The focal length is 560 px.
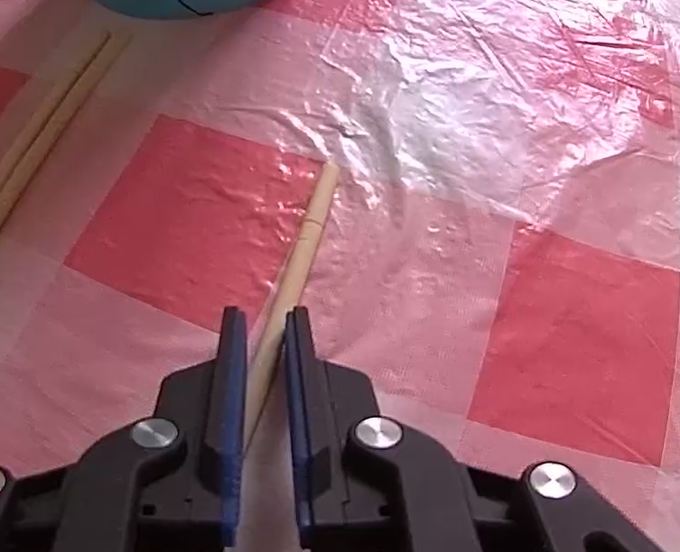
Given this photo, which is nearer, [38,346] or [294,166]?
[38,346]

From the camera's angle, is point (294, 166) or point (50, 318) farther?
point (294, 166)

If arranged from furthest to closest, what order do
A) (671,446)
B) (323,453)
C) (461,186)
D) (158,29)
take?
1. (158,29)
2. (461,186)
3. (671,446)
4. (323,453)

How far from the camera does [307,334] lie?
0.117 meters

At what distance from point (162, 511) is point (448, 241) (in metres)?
0.102

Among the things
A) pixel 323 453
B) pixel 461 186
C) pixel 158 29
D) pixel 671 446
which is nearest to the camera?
pixel 323 453

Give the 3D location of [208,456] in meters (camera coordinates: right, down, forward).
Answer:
(-0.019, 0.027, 0.078)

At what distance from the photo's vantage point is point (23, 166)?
147 millimetres

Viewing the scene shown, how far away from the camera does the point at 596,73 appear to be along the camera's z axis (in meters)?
0.176

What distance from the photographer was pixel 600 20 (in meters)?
0.188

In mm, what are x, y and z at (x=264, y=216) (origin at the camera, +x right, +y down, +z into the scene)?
(-20, -16, 147)

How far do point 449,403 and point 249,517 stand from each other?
0.052 meters

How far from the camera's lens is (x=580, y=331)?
13.6 cm

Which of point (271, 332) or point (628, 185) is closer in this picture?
point (271, 332)

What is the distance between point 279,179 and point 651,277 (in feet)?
0.366

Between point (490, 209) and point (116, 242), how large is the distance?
4.05 inches

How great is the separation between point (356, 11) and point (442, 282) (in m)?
0.106

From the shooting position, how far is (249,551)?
4.35 inches

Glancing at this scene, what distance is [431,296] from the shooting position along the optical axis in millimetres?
139

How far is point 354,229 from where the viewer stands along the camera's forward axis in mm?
146

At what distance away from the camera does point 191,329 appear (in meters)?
0.132

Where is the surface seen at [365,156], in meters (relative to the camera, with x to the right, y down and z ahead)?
(0.007, -0.034, 0.157)

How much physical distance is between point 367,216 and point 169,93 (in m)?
0.075
